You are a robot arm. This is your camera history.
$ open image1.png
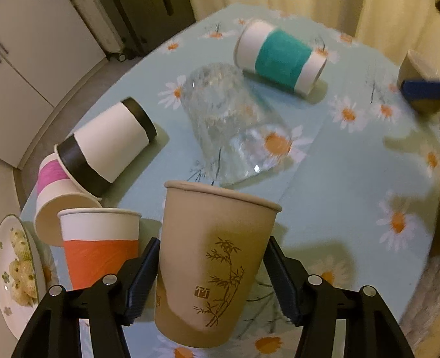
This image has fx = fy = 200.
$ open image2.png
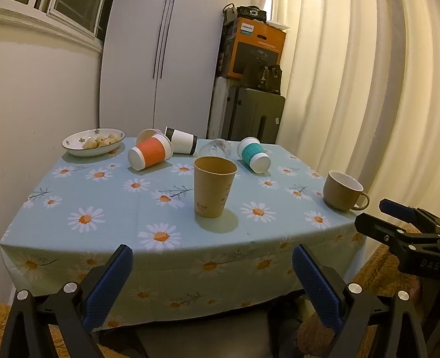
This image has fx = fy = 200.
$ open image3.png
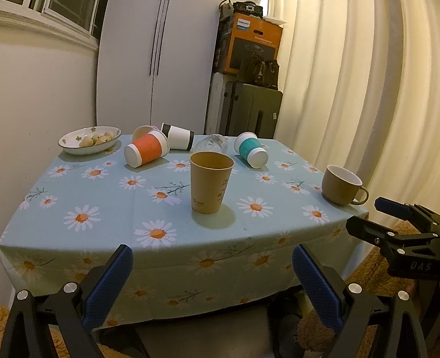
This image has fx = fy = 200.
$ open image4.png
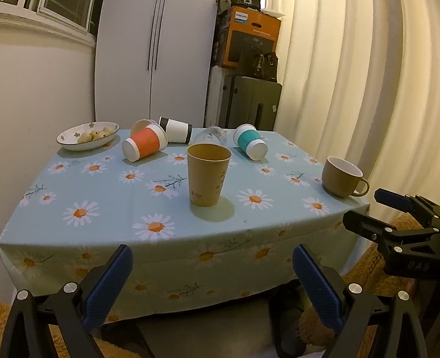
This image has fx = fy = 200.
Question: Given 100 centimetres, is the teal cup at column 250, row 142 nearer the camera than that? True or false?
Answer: True

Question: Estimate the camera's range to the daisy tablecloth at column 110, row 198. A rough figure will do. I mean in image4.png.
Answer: 31 centimetres

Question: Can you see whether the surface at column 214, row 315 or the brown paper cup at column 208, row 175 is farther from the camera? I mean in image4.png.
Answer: The surface at column 214, row 315

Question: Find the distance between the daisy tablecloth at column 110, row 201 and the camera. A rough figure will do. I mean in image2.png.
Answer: 32 centimetres

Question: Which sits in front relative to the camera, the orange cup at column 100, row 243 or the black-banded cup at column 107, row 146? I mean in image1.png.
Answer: The orange cup

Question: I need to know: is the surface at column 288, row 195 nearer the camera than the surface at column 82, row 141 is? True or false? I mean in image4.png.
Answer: True

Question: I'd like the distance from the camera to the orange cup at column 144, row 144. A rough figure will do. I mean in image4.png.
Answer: 42 centimetres

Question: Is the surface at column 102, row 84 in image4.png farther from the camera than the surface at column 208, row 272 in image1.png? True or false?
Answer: True

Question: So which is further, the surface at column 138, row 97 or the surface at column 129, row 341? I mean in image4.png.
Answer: The surface at column 138, row 97

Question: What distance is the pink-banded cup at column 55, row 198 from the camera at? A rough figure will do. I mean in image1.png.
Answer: 13 centimetres

